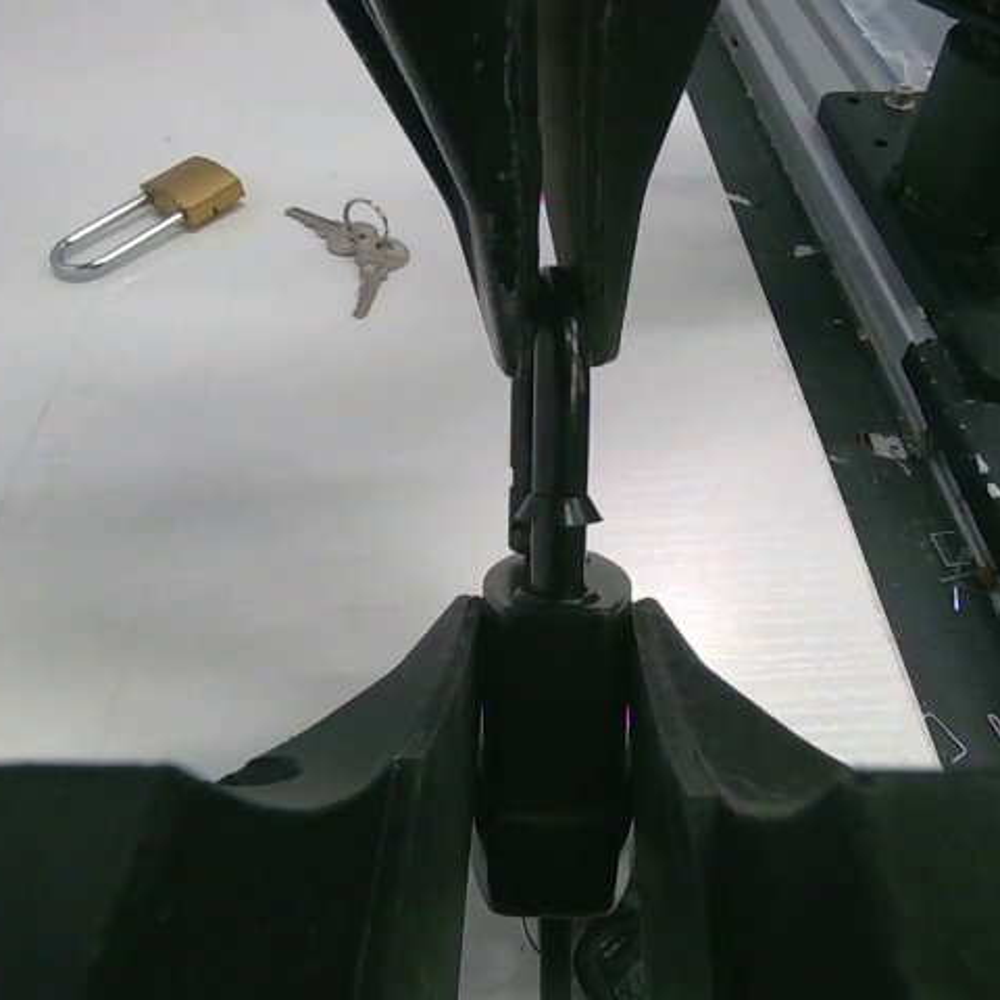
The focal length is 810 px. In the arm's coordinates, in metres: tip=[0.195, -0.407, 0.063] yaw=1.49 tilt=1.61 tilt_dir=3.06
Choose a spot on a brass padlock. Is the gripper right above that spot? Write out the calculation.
Brass padlock: at (198, 188)
Where the gripper would land: (555, 612)
Gap right in the picture ≈ -0.139 m
Gap up in the picture ≈ 0.215 m
Picture right, in the arm's axes = (cos(yaw), sin(yaw)) = (cos(1.49), sin(1.49)) = (0.081, 0.997)
Picture up, in the arm's axes = (-sin(yaw), cos(yaw)) = (-0.997, 0.081)
Move = gap right × picture right + gap up × picture up = -0.139 × (0.081, 0.997) + 0.215 × (-0.997, 0.081) = (-0.226, -0.121) m
Target = tip + move = (0.195, -0.407) + (-0.226, -0.121) = (-0.031, -0.528) m
Length of the move = √((-0.226)² + (-0.121)²) = 0.256 m
Lined up (within 0.02 m)? 0.256 ≥ 0.02, so no
